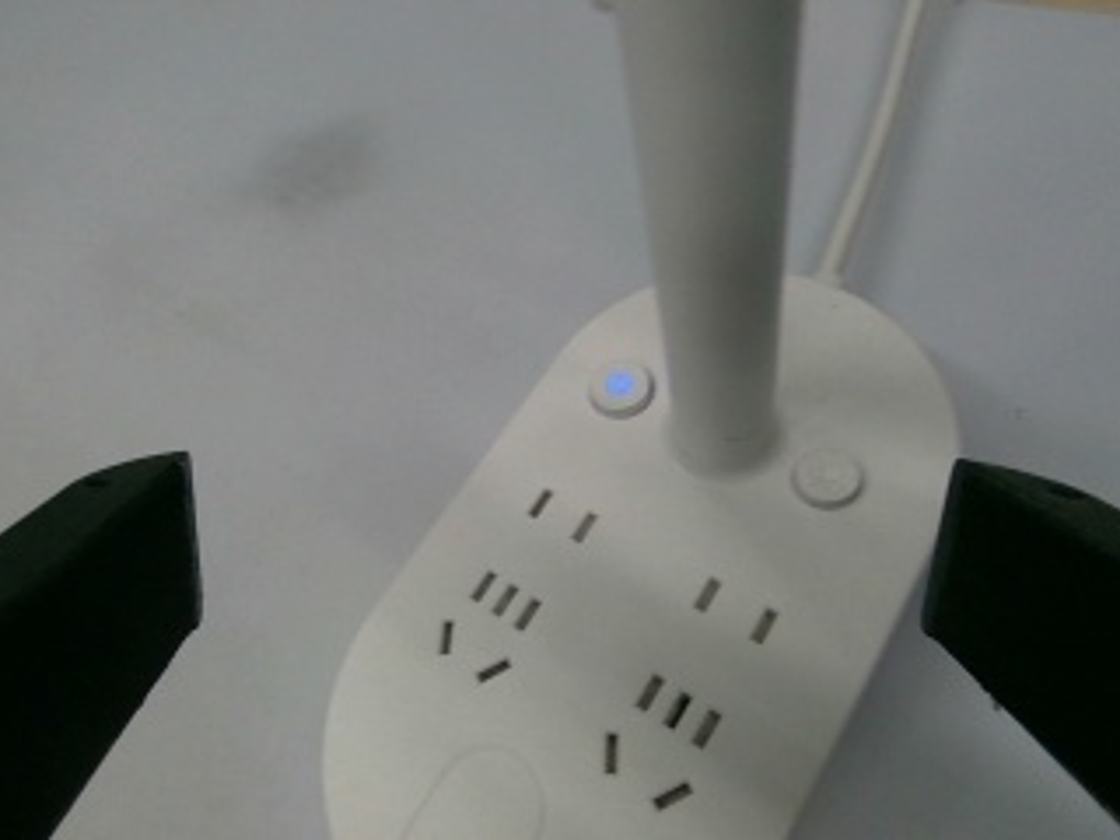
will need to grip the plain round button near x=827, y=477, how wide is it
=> Approx. 0.6 in.
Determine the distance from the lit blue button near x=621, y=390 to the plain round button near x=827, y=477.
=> Approx. 2.0 in.
